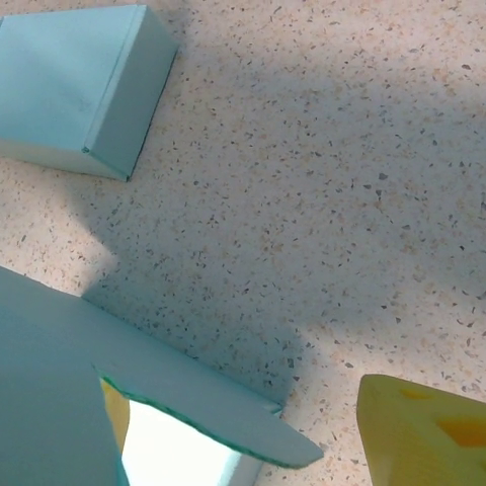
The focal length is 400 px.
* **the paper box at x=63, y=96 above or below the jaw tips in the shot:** above
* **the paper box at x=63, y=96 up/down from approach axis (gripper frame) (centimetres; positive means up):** 4.7
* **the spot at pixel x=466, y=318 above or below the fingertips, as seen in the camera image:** above
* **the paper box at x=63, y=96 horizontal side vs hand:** left
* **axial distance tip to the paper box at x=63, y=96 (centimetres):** 20.3
